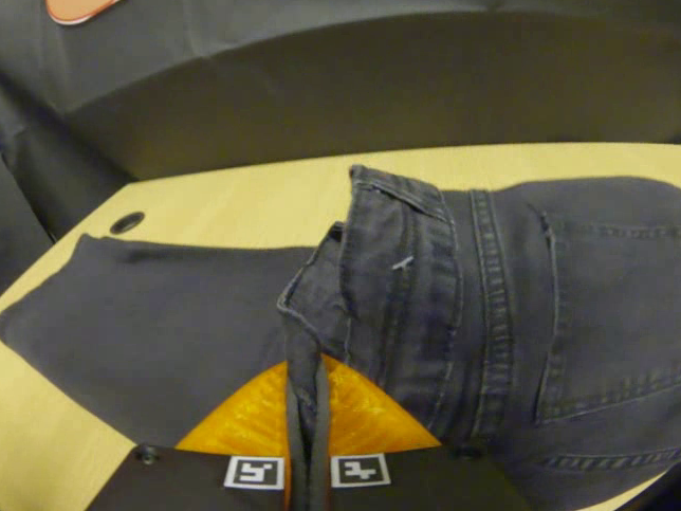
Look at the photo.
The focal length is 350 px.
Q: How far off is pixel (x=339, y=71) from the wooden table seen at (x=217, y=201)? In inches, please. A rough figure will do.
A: Estimated: 9 inches.
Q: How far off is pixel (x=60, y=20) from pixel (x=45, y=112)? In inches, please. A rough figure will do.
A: Estimated: 9 inches.
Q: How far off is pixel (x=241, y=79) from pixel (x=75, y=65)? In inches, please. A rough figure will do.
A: Estimated: 11 inches.
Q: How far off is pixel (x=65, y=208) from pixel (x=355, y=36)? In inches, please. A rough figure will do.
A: Estimated: 26 inches.
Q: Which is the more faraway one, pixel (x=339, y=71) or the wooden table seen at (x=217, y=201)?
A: Farther: the wooden table seen at (x=217, y=201)
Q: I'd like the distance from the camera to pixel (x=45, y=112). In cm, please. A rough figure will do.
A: 37 centimeters.
